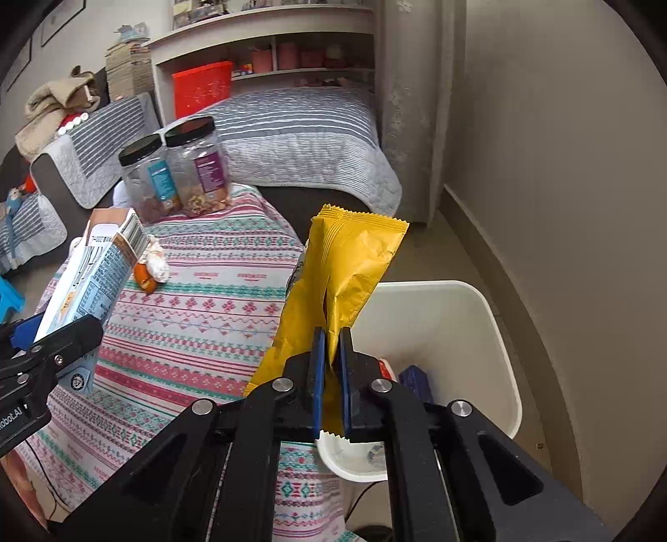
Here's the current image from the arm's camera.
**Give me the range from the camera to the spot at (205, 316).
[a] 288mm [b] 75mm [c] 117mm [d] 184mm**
a

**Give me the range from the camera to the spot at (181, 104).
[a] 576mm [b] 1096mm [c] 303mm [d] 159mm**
a

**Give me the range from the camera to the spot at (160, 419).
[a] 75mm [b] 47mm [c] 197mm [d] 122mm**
c

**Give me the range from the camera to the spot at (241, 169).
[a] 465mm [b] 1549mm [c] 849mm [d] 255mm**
a

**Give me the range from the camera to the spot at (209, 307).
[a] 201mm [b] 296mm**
b

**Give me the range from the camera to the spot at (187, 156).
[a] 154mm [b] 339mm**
b

